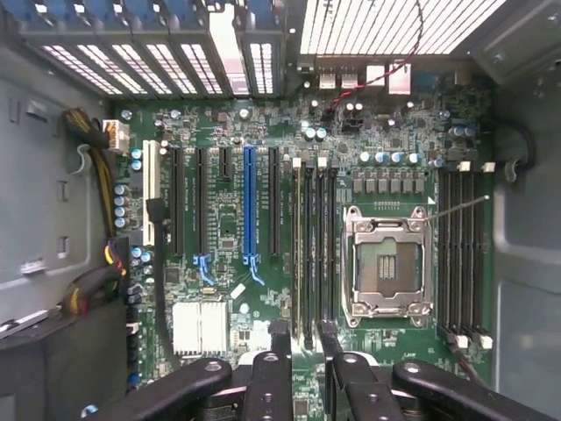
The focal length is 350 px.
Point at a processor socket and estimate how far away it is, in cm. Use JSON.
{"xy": [387, 252], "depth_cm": 29.5}
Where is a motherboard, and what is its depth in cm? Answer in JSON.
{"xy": [302, 202], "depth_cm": 29.6}
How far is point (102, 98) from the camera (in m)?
0.287
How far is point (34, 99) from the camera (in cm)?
20.9
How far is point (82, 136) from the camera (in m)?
0.233
